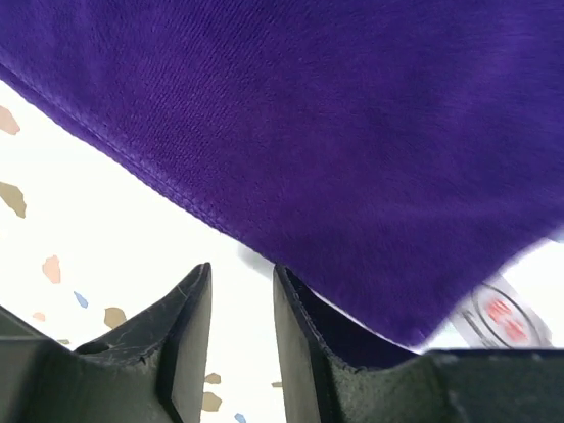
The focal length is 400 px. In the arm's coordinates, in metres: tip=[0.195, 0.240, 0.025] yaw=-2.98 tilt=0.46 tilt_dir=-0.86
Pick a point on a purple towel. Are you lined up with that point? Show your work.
Purple towel: pixel (363, 125)
Going straight down, the gripper lands at: (253, 249)
Gap right in the picture ≈ 0.036 m
Gap up in the picture ≈ 0.056 m
Picture right, in the arm's axes = (cos(yaw), sin(yaw)) = (cos(-2.98), sin(-2.98)) = (-0.987, -0.161)
Picture up, in the arm's axes = (-sin(yaw), cos(yaw)) = (0.161, -0.987)
Move = gap right · picture right + gap up · picture up = 0.036 · (-0.987, -0.161) + 0.056 · (0.161, -0.987) = (-0.027, -0.061) m
New position = tip + move = (0.195, 0.240) + (-0.027, -0.061) = (0.168, 0.179) m
Length of the move = √((-0.027)² + (-0.061)²) = 0.067 m
Lined up (within 0.02 m)? 0.067 ≥ 0.02, so no
